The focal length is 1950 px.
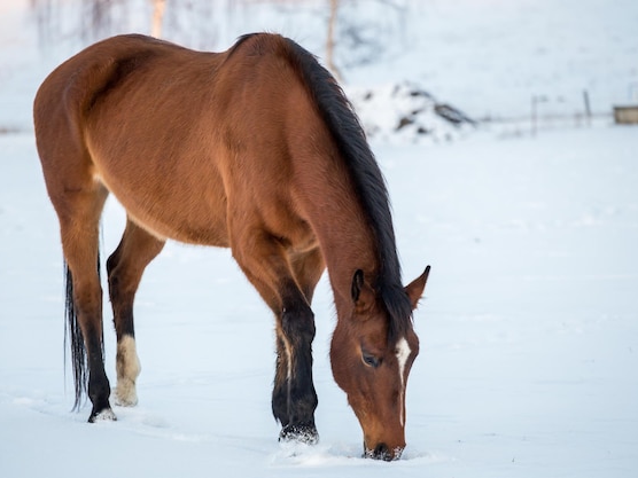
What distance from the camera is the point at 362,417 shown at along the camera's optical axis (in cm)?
813

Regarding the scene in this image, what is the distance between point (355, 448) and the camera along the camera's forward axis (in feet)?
28.8

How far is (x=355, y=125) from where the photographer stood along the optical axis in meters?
9.17

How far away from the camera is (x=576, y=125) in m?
60.8

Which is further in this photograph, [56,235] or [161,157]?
[56,235]

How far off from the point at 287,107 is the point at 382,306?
1964 millimetres

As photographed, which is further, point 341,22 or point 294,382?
point 341,22

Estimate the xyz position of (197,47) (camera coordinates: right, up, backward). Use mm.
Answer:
(-2471, 3911, -39740)

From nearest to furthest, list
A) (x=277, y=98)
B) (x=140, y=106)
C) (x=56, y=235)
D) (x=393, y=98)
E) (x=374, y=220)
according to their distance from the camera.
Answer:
1. (x=374, y=220)
2. (x=277, y=98)
3. (x=140, y=106)
4. (x=56, y=235)
5. (x=393, y=98)

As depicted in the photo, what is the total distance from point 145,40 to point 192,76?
5.41ft

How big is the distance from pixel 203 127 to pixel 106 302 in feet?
26.0

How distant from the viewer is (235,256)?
32.0 feet

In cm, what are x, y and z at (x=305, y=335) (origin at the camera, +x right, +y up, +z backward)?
(-6, -44, -895)

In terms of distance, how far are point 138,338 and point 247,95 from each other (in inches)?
200

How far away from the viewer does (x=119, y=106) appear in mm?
11823

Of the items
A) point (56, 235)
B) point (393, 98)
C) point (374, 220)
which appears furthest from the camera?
point (393, 98)

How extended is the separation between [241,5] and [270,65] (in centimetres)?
3200

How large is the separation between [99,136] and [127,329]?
3.87 feet

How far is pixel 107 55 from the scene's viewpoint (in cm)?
1240

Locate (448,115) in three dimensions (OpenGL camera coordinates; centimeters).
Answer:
(399, 383, -6024)

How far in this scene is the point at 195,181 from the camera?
10.6 m

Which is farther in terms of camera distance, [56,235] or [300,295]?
[56,235]

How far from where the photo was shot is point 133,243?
1243cm
